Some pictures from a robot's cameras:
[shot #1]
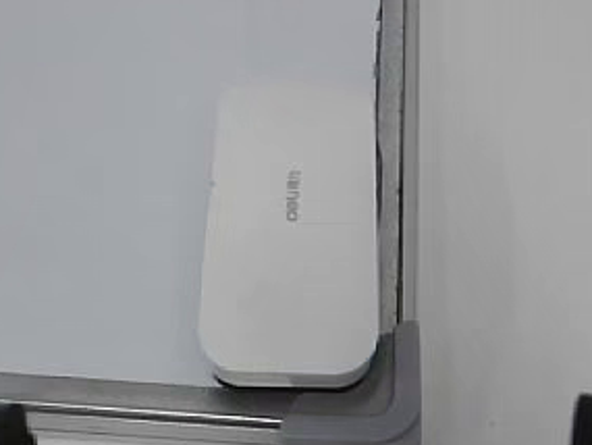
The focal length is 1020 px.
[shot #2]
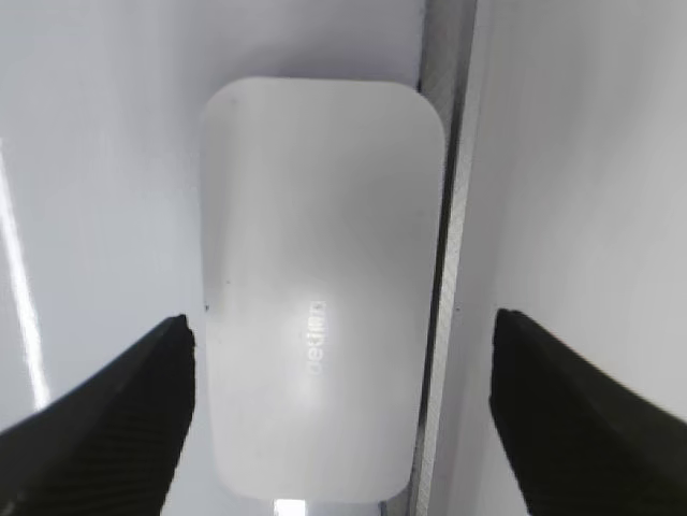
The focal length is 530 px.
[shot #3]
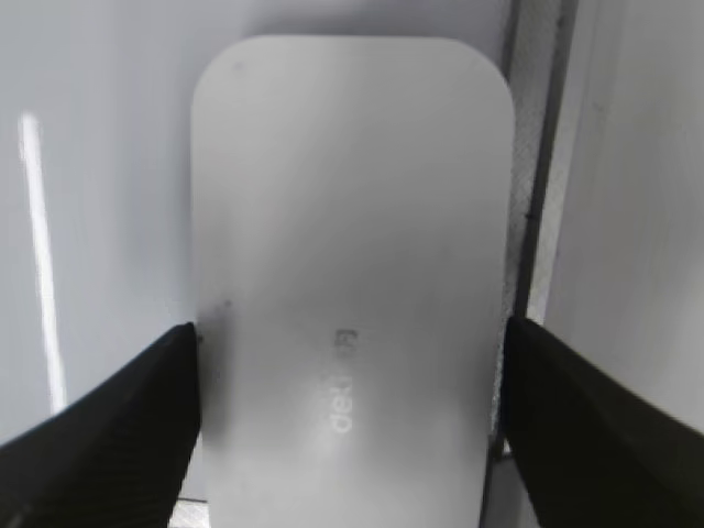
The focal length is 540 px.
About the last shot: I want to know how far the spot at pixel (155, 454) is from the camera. 9.4 cm
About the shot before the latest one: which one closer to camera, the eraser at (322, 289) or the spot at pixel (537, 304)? The eraser at (322, 289)
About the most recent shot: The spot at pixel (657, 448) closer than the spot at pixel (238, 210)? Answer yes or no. Yes
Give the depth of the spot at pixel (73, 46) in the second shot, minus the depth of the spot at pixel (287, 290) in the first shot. -18.4 cm
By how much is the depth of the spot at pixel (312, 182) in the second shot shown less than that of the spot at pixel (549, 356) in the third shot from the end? 23.1 cm
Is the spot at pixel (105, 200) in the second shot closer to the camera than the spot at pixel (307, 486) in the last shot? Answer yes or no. No
